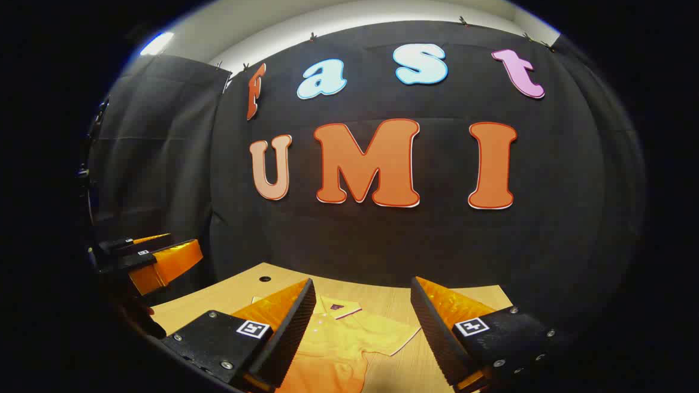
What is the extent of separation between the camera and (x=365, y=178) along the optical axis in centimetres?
60.8

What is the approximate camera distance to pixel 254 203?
2.672 feet

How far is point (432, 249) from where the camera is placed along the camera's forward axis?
1.875ft

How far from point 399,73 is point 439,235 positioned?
0.628 metres

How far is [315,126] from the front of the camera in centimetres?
64.8

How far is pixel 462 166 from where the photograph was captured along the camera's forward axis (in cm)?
49.2

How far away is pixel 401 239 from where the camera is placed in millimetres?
604

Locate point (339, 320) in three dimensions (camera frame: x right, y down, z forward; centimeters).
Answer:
(-3.2, 39.7, 43.6)

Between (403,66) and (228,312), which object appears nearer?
(228,312)

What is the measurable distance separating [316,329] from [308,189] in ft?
1.734

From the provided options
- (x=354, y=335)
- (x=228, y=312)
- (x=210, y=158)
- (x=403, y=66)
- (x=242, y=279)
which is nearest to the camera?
(x=354, y=335)

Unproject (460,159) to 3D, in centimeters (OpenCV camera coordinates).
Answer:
(32.8, -12.5, 49.0)

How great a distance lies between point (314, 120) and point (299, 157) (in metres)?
0.164

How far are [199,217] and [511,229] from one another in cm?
132.2

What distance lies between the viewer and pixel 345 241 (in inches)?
26.77

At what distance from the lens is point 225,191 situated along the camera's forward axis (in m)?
0.798

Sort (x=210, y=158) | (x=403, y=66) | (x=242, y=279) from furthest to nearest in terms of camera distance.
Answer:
(x=210, y=158) → (x=242, y=279) → (x=403, y=66)

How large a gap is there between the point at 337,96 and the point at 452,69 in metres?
0.427

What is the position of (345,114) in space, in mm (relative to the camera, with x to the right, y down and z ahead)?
(-15, -318, 601)

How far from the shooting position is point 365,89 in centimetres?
56.2

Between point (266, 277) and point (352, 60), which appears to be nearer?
point (352, 60)

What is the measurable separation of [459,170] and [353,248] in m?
0.466
